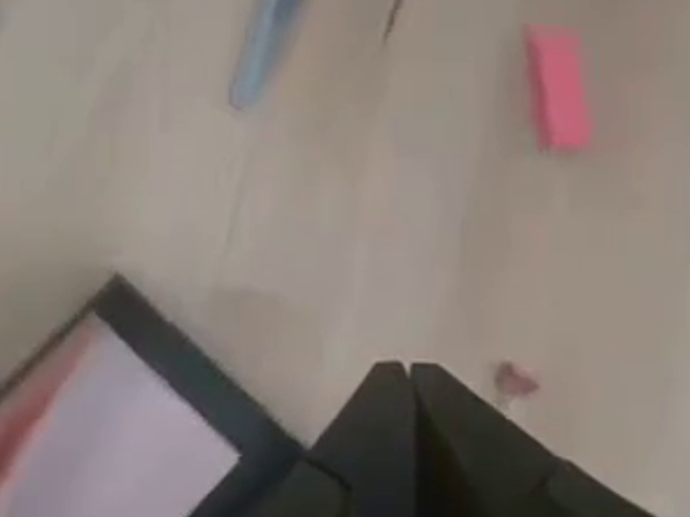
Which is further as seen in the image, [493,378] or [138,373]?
[493,378]

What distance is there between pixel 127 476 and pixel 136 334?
5.0cm

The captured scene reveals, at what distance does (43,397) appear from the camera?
0.827 feet

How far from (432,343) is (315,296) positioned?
0.053m

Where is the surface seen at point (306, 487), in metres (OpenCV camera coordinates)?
(-0.003, 0.020, 0.066)

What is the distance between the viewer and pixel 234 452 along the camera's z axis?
0.276m

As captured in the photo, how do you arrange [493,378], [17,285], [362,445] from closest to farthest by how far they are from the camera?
[362,445] < [17,285] < [493,378]

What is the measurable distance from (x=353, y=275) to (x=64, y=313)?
0.356 feet

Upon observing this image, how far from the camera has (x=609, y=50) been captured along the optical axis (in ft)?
1.108

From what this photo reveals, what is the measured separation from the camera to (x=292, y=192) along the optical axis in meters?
0.290

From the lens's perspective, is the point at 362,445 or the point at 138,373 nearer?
the point at 362,445

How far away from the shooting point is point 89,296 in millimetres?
264

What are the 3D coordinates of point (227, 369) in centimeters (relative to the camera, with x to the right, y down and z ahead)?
(-4.4, 4.2, 28.2)

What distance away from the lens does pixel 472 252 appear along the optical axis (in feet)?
1.035

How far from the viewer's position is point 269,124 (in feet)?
0.940

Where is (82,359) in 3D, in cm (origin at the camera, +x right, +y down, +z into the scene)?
(-9.1, 3.5, 25.8)

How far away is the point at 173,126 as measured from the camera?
0.275 meters

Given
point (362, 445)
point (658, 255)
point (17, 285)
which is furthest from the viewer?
point (658, 255)

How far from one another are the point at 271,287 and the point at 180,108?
0.074 meters

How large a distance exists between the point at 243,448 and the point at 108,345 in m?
0.063

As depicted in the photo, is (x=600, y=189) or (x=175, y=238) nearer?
(x=175, y=238)

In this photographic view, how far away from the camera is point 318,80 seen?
0.293 meters

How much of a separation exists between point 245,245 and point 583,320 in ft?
0.503
